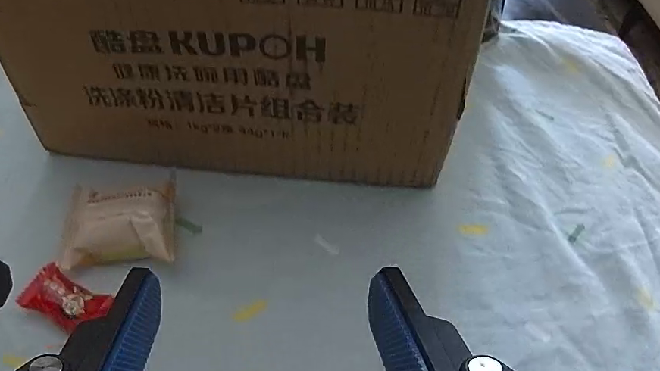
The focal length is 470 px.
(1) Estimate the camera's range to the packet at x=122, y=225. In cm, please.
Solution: About 20.2 cm from the camera.
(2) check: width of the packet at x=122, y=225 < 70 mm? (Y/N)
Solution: Y.
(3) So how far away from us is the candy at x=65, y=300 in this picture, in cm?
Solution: That's 18.9 cm.
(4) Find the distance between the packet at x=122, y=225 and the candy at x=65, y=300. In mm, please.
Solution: Roughly 44 mm.
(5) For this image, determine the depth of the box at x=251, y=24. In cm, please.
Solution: The camera is 17.5 cm from the box at x=251, y=24.
